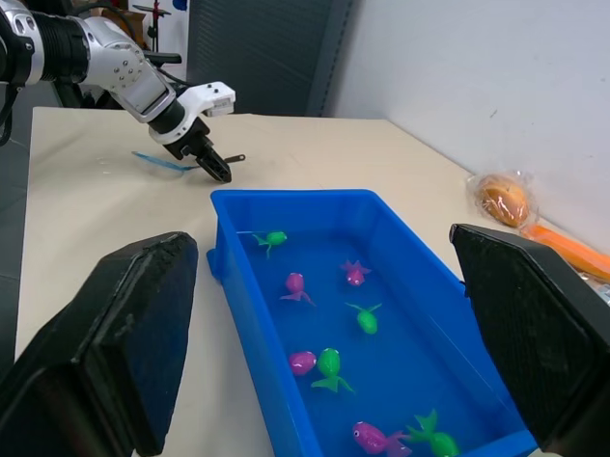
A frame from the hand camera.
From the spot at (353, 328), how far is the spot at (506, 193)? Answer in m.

0.432

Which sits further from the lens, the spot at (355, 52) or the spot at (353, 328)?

spot at (355, 52)

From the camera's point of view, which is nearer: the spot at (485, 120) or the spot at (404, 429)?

spot at (404, 429)

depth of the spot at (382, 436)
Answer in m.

0.250

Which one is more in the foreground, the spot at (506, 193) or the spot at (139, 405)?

spot at (139, 405)

